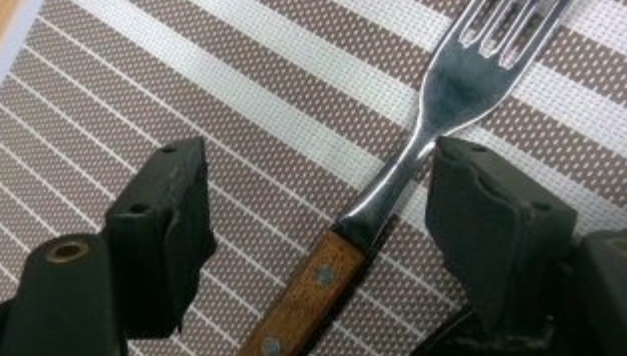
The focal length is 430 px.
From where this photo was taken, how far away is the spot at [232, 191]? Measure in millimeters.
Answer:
141 mm
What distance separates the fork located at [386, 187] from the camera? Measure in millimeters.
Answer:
128 mm
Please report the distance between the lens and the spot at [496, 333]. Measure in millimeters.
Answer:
80 mm
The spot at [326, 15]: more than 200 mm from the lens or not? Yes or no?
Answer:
no
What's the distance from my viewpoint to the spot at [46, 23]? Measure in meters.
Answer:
0.164 m
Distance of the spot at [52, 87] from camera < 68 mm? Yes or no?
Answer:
no
